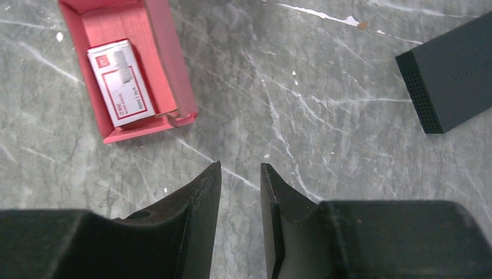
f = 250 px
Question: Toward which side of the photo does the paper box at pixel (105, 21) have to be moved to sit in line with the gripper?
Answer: right

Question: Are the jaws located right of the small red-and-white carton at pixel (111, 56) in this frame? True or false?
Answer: True

